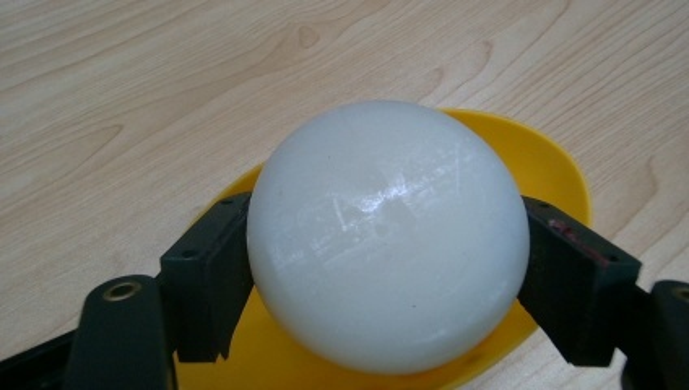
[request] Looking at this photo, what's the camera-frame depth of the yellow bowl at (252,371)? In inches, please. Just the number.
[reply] 3.6
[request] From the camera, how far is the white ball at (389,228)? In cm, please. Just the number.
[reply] 6.5
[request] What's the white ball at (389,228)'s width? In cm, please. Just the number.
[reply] 5.5
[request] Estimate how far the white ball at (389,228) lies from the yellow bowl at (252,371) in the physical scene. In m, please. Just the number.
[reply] 0.059
